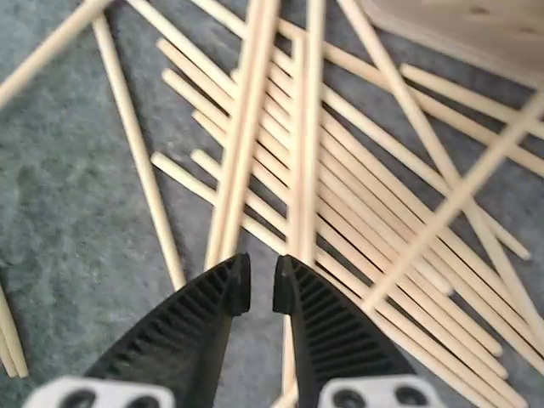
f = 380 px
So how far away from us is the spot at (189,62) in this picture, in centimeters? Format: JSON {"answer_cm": 15.7}
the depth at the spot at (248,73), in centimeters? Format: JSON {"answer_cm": 15.4}
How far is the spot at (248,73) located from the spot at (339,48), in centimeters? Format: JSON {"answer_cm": 3.8}
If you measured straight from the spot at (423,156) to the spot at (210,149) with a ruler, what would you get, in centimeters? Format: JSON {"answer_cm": 9.0}
